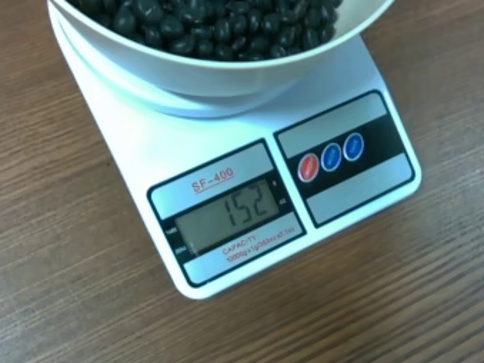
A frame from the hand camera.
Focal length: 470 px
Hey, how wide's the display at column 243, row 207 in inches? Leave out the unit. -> 0.8
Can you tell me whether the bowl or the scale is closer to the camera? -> bowl
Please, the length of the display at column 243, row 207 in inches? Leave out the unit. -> 2.1
